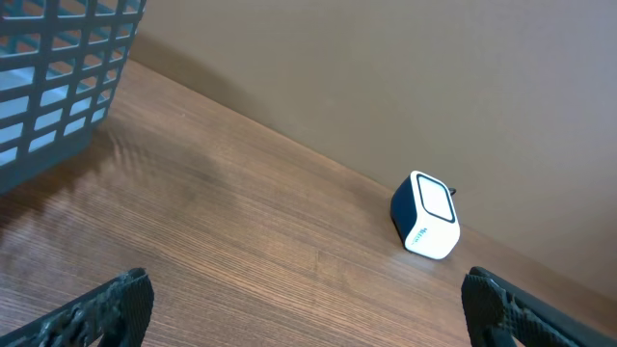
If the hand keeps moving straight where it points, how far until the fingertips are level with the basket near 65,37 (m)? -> 0.154 meters in the pointing direction.
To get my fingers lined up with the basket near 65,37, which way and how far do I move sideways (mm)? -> Roughly 162 millimeters to the left for the basket near 65,37.
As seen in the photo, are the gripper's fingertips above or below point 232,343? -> In the photo, the gripper's fingertips are above point 232,343.
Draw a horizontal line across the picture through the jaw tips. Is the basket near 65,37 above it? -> Yes.
